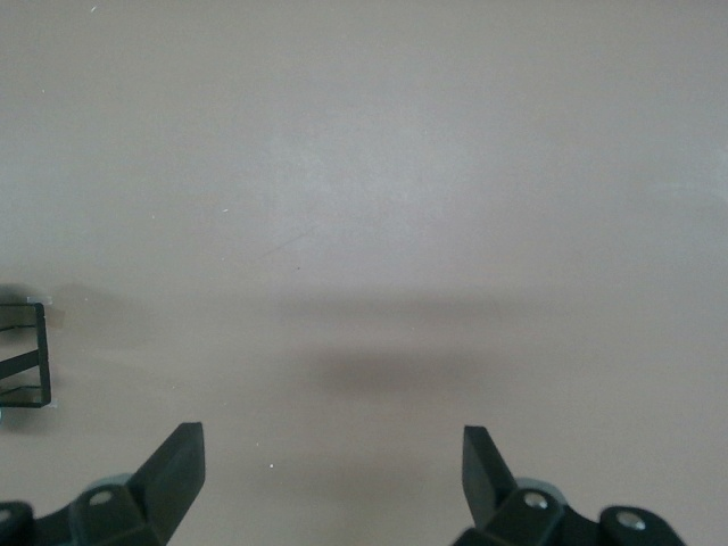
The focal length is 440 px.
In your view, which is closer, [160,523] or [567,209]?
[160,523]

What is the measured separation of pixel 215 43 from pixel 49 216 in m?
0.292

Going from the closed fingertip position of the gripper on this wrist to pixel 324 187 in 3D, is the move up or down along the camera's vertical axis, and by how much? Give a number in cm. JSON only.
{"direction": "up", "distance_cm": 16.4}

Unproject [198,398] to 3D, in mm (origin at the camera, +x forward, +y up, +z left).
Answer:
(555, -157, 213)

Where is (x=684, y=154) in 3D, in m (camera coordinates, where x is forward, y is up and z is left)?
(0.515, 0.143, -0.375)

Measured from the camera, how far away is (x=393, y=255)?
532 millimetres

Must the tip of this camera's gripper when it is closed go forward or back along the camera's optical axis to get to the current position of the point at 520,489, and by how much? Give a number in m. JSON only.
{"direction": "back", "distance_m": 0.056}

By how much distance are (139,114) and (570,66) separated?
0.510 m

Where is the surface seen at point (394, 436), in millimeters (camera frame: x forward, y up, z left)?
(556, -204, -34)

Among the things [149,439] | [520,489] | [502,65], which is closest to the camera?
[520,489]

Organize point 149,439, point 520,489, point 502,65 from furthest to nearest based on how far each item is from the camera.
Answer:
point 149,439, point 502,65, point 520,489

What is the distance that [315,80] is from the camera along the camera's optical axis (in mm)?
512

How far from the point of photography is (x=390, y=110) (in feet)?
1.689

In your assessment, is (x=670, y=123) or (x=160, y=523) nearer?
(x=160, y=523)

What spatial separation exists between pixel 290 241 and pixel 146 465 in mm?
422

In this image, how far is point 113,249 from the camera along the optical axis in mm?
537

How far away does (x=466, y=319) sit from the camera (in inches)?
21.23

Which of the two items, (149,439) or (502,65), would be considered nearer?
(502,65)

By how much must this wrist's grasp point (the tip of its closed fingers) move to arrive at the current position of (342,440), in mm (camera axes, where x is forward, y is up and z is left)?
(394, -151, 20)

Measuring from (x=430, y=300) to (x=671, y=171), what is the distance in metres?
0.324

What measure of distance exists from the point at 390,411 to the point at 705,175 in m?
0.472

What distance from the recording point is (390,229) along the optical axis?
0.529 metres

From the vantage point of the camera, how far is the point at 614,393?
0.546 m

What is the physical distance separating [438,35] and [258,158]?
0.253 m

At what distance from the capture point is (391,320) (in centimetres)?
54.1

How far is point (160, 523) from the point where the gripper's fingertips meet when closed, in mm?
64

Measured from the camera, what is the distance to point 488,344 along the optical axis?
1.778 ft
